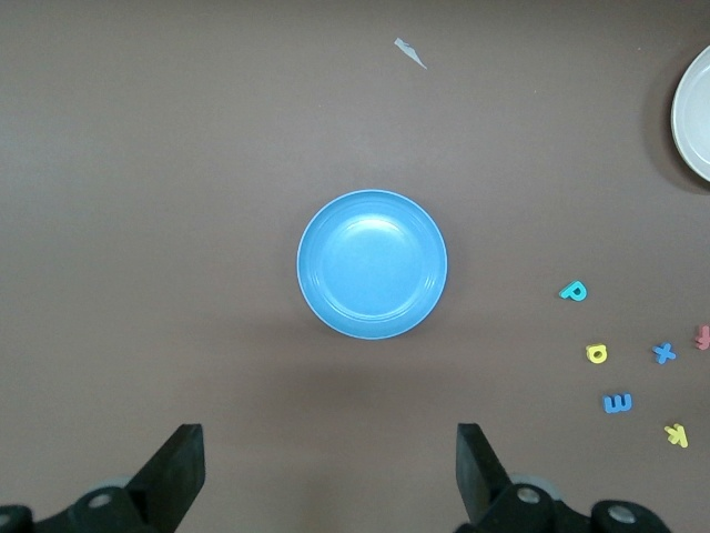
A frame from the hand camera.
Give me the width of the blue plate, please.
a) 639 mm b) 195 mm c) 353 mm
b)
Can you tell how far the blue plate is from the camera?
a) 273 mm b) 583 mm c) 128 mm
b)
